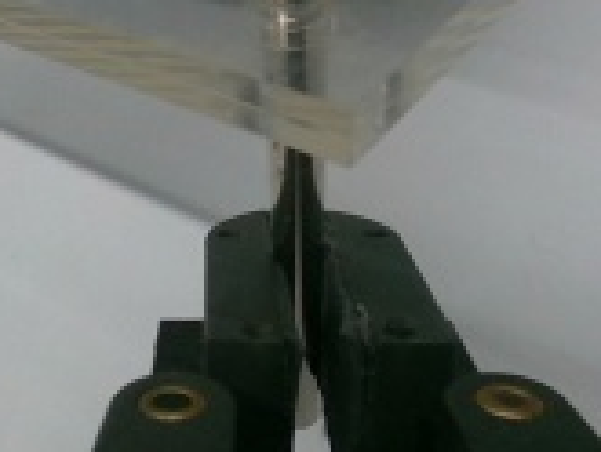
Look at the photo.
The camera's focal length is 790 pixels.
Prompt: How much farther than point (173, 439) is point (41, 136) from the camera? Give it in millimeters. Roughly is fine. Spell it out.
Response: One hundred twenty-four millimetres.

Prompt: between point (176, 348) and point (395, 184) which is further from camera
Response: Point (395, 184).

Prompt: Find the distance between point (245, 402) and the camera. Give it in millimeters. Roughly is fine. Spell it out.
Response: Seventy-six millimetres.

